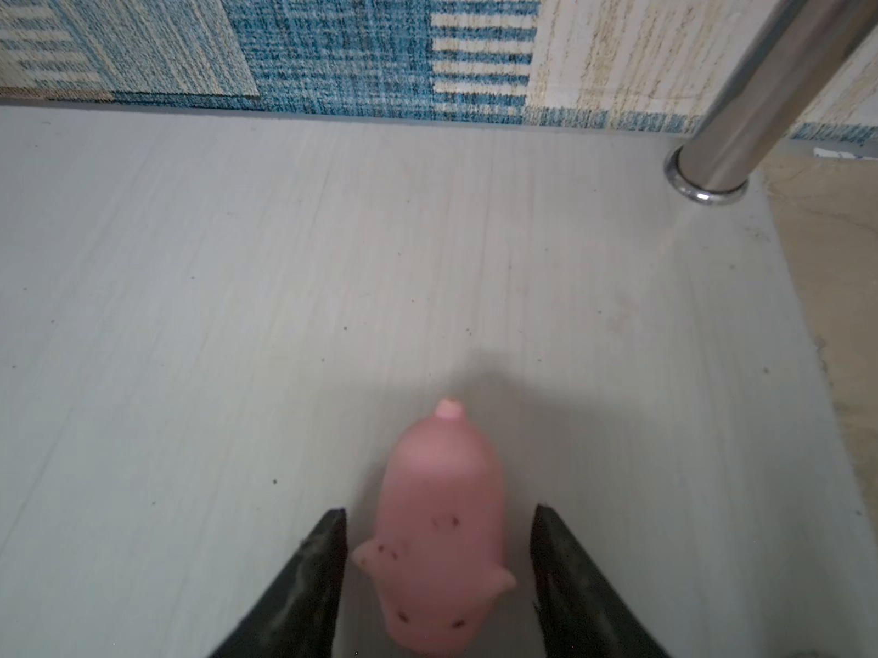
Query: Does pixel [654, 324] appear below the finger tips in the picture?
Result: no
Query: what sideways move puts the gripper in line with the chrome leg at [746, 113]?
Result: right: 0.101 meters
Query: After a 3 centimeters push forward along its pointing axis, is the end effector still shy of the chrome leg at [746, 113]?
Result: yes
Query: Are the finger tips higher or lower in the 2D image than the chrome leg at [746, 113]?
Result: lower
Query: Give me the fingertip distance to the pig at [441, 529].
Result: 0.019 meters
